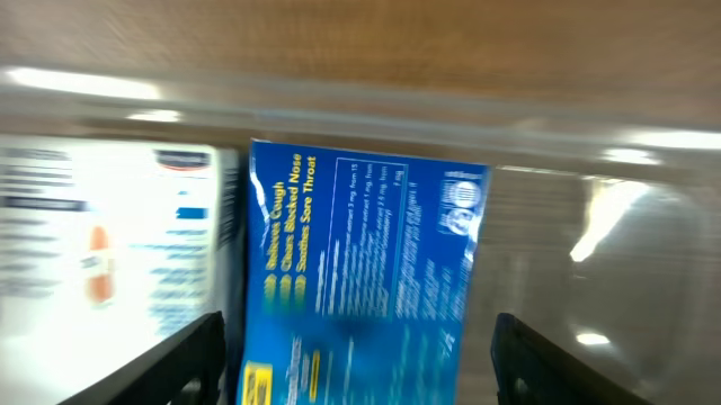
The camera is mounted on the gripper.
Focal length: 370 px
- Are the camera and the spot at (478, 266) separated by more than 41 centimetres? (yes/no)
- No.
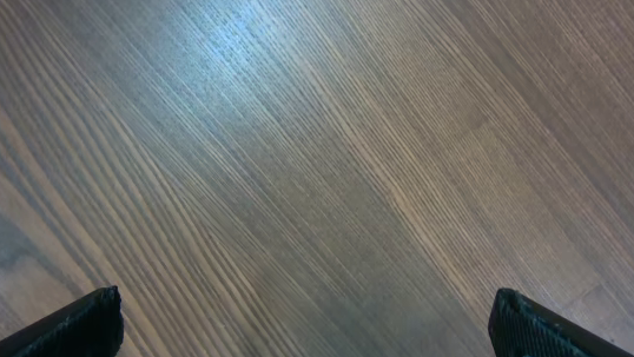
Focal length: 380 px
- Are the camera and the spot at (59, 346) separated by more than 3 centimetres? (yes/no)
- Yes.
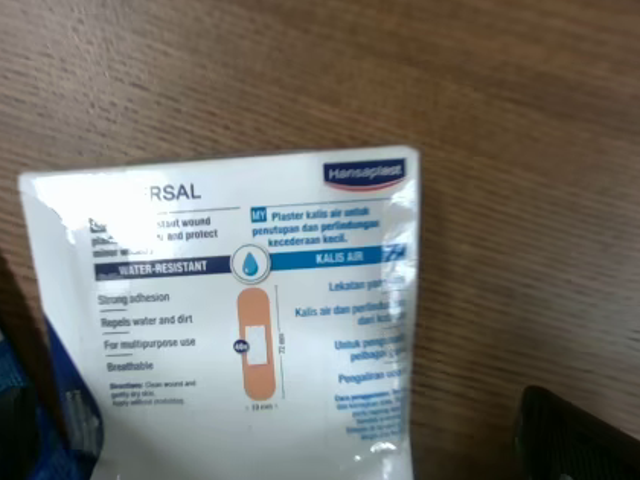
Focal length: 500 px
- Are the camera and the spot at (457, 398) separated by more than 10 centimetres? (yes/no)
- Yes.
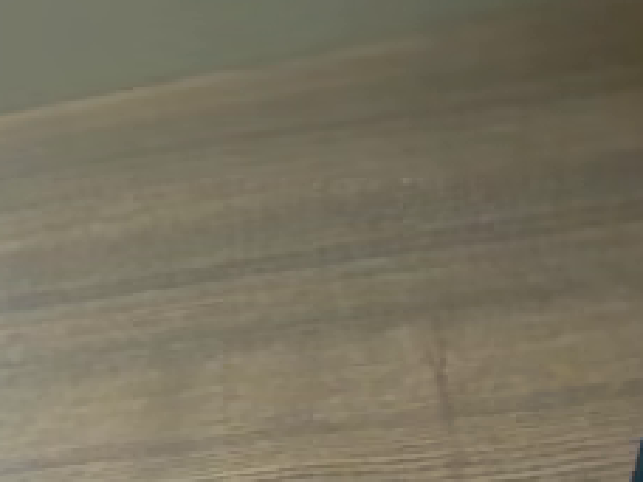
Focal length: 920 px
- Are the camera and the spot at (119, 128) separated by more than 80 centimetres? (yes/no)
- No.
